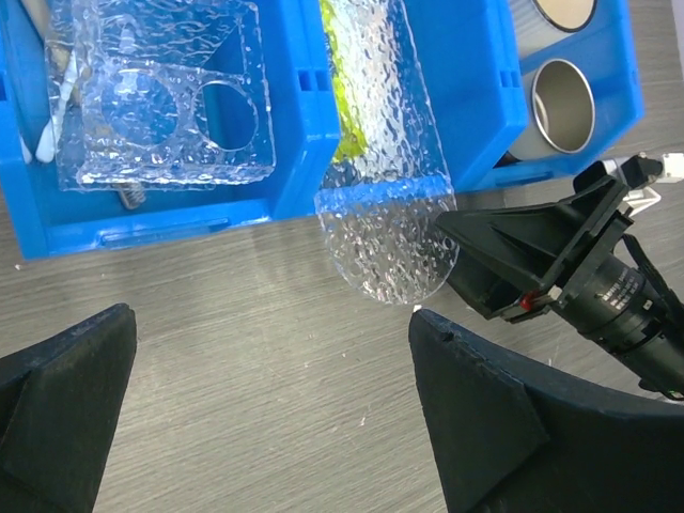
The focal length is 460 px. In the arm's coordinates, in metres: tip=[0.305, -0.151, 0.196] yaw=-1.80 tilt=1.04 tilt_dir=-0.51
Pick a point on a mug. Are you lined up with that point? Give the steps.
Mug: at (557, 134)
Spot straight below the gripper: (163, 312)
Offset right in the picture ≈ 0.315 m
Offset up in the picture ≈ 0.150 m
Picture right, in the arm's axes = (cos(yaw), sin(yaw)) = (cos(-1.80), sin(-1.80)) = (-0.227, -0.974)
Picture up, in the arm's axes = (-sin(yaw), cos(yaw)) = (0.974, -0.227)
Move = offset right · picture right + offset up · picture up = 0.315 · (-0.227, -0.974) + 0.150 · (0.974, -0.227) = (0.075, -0.341) m
New position = tip + move = (0.305, -0.151) + (0.075, -0.341) = (0.380, -0.492) m
Distance to move = √(0.075² + (-0.341)²) = 0.349 m
Lined up (within 0.02 m)? 0.349 ≥ 0.02, so no
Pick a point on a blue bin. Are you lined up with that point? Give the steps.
Blue bin: at (84, 227)
Spot straight below the gripper: (163, 312)
Offset right in the picture ≈ -0.053 m
Offset up in the picture ≈ 0.045 m
Picture right, in the arm's axes = (cos(yaw), sin(yaw)) = (cos(-1.80), sin(-1.80)) = (-0.227, -0.974)
Picture up, in the arm's axes = (-sin(yaw), cos(yaw)) = (0.974, -0.227)
Move = offset right · picture right + offset up · picture up = -0.053 · (-0.227, -0.974) + 0.045 · (0.974, -0.227) = (0.056, 0.041) m
New position = tip + move = (0.305, -0.151) + (0.056, 0.041) = (0.361, -0.110) m
Distance to move = √(0.056² + 0.041²) = 0.069 m
Lined up (within 0.02 m)? 0.069 ≥ 0.02, so no
